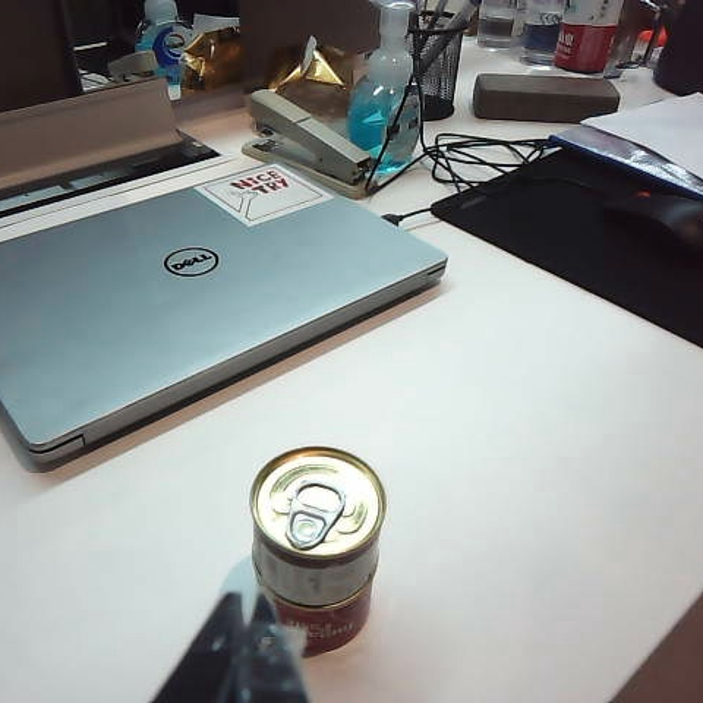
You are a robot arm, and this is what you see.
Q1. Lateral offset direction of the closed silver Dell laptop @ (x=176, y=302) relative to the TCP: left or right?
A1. Left

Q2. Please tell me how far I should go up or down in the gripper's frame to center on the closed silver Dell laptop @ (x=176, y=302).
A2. 10.6 cm down

